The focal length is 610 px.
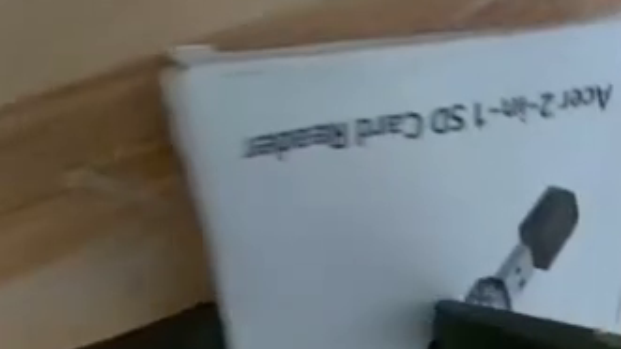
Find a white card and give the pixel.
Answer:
(415, 196)

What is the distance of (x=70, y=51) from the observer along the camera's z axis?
7.6 centimetres

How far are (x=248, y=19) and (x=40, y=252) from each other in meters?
0.042

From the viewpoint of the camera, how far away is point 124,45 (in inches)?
3.05

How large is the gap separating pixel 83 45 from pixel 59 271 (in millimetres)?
30

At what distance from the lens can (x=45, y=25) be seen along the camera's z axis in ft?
0.243

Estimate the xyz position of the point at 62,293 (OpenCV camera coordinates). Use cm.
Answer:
(-3.4, 1.6, 8.1)

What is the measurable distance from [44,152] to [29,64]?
0.037 feet

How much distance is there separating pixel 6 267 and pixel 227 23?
0.044m

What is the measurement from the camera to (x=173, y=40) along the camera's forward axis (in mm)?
79

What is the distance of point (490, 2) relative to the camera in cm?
9.3

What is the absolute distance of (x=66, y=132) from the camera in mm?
78

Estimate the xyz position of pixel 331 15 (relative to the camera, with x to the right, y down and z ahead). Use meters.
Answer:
(0.003, -0.022, 0.086)

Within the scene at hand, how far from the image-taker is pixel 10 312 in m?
0.079

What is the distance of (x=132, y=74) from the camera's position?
7.9cm
